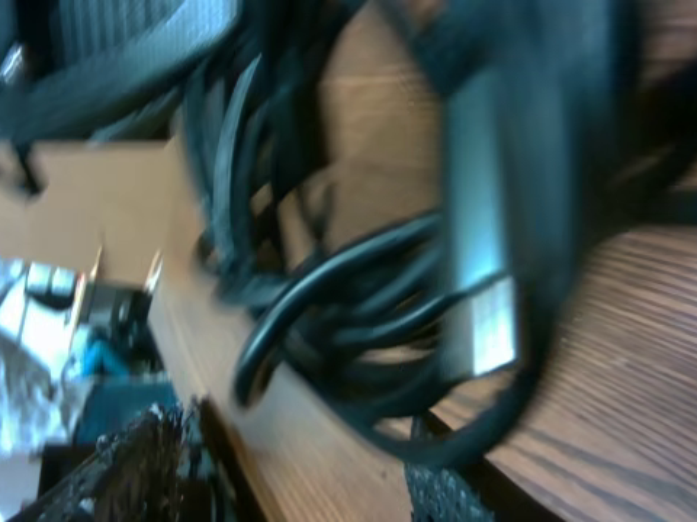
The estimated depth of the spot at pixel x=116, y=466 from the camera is 65 mm.
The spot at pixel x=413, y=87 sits 333 mm from the camera.
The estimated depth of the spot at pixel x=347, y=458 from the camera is 307 mm.
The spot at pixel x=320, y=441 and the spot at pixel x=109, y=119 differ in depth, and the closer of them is the spot at pixel x=109, y=119.
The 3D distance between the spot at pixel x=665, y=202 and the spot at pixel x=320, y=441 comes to 252 mm.
